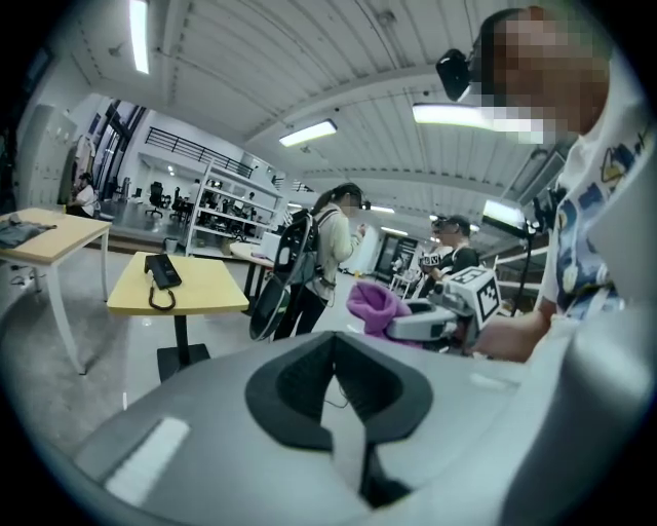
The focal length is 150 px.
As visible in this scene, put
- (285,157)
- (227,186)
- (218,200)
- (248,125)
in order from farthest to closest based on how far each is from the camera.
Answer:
(227,186) > (218,200) > (285,157) > (248,125)

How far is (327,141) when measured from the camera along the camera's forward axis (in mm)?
2407

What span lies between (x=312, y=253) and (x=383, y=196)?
387.9 cm

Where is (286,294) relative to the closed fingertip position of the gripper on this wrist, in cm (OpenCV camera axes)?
(-25.3, 15.9, 75.4)

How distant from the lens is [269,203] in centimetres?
552.4

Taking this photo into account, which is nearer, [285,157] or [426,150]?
[426,150]

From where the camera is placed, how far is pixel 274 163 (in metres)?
3.54

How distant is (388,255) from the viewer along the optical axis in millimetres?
4735

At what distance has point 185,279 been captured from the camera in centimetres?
61.0

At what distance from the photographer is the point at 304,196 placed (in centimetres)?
525.2

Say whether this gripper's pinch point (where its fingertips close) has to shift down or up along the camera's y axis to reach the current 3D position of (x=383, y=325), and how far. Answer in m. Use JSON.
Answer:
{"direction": "down", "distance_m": 0.030}

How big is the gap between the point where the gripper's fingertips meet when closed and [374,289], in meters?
0.11

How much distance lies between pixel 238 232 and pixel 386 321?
3.51 metres

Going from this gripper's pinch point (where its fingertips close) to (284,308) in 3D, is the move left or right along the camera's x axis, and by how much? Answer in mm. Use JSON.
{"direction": "left", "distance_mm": 268}

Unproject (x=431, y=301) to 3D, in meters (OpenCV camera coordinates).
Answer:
(0.171, 0.074, 0.226)

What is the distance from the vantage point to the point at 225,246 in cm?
283.0

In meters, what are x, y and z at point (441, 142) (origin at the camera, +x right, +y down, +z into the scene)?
(1.482, -1.521, 1.488)

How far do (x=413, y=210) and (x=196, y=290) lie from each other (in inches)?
189.46

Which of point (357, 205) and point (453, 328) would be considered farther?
point (357, 205)

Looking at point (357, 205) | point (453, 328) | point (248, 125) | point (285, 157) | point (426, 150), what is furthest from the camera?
point (285, 157)

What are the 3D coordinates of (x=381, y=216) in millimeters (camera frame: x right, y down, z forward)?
(1701, -1355, 4840)

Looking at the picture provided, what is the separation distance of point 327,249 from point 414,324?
2.578 ft

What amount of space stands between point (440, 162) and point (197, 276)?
3.15 metres

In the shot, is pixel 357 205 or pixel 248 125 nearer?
pixel 357 205

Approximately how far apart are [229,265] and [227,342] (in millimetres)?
2203

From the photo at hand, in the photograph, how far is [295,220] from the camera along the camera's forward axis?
961 millimetres

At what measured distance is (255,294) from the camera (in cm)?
208.2
